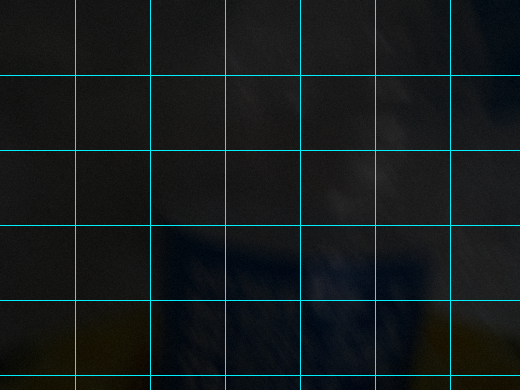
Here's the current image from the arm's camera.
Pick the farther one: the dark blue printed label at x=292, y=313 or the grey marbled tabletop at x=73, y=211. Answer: the grey marbled tabletop
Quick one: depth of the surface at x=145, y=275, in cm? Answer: about 9.5 centimetres
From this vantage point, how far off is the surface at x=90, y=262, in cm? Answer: about 9.2 centimetres
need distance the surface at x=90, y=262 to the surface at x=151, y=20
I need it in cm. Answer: about 7.3 centimetres
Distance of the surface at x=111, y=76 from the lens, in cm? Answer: about 9.1 centimetres
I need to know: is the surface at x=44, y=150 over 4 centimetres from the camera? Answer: yes
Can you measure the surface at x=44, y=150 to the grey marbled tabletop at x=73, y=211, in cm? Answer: about 1.9 centimetres
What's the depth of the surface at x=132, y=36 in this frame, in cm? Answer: about 9.2 centimetres
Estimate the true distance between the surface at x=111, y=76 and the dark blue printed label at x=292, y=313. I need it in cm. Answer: about 8.3 centimetres
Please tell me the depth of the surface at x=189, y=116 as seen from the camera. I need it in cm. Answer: about 9.7 centimetres
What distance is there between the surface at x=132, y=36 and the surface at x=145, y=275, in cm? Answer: about 7.0 centimetres
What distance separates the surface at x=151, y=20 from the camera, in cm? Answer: about 9.3 centimetres
